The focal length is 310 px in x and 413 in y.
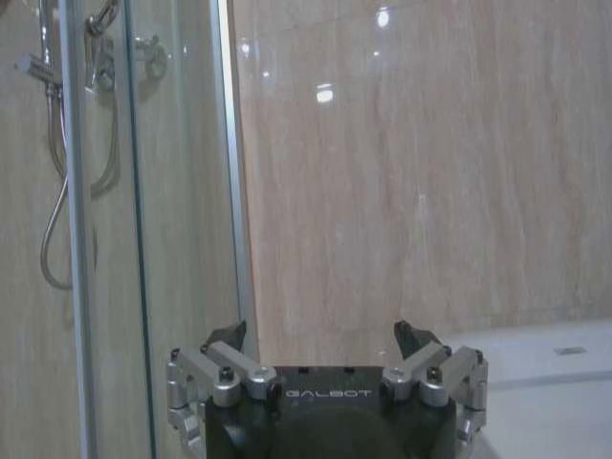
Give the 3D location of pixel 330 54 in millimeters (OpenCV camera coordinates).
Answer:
(62, -358, 839)

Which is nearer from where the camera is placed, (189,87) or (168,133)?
(168,133)

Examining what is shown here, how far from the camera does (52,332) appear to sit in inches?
35.48

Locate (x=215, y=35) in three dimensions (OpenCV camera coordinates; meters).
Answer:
(-0.245, -0.395, 0.837)

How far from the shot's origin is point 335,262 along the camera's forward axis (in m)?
0.806

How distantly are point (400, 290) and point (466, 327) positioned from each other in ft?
0.566

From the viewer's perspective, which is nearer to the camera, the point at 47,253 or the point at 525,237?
the point at 525,237

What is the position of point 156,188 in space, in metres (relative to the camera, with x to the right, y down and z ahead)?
(-0.233, -0.051, 0.484)

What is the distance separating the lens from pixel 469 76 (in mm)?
792

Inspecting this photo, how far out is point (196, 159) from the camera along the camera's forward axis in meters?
0.653

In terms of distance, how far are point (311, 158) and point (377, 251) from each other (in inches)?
9.83

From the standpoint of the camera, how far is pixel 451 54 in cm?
80.0

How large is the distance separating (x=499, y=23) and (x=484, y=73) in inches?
4.08

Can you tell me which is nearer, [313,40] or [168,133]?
[168,133]

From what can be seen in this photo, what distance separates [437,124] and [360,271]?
0.342m

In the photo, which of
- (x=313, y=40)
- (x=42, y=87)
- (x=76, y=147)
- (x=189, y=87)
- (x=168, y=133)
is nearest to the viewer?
(x=76, y=147)

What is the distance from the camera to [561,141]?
2.471 feet

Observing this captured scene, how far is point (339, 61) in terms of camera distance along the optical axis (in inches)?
32.87

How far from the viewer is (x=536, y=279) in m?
0.748

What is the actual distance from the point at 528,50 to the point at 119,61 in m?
0.898

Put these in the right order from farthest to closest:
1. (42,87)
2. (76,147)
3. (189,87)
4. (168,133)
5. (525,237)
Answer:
1. (42,87)
2. (525,237)
3. (189,87)
4. (168,133)
5. (76,147)

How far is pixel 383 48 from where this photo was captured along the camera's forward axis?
82.3 centimetres

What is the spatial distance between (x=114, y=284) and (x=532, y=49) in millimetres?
971
